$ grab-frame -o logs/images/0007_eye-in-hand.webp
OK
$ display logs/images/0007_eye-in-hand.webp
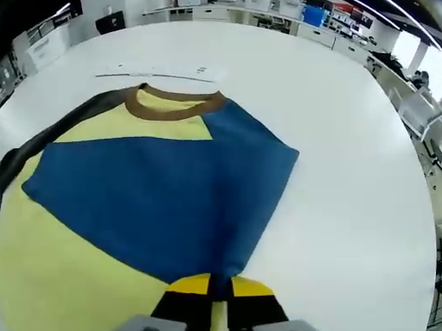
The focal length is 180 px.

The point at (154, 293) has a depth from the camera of 4 inches.
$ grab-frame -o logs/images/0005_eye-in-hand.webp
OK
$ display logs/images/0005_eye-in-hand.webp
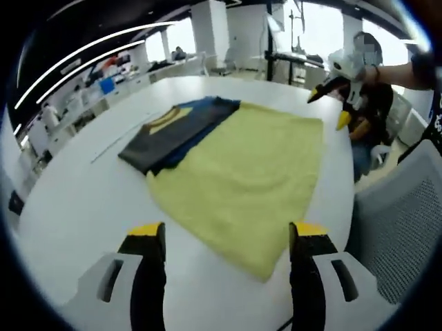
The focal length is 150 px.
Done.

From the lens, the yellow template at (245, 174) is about 9 inches away.
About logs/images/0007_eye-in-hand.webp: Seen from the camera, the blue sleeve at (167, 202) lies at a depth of 5 inches.
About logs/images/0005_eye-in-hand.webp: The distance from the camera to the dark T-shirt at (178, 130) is 13 inches.
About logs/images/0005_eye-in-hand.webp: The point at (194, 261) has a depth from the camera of 5 inches.
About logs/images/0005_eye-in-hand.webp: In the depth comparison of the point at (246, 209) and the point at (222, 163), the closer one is the point at (246, 209).
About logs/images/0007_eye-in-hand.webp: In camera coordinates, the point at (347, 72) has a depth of 16 inches.
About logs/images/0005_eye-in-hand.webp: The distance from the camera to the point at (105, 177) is 10 inches.
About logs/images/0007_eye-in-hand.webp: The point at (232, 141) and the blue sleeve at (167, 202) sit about 3 inches from each other.
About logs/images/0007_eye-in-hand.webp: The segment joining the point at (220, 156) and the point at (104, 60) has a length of 19 inches.
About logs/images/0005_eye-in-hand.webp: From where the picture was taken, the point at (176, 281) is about 5 inches away.
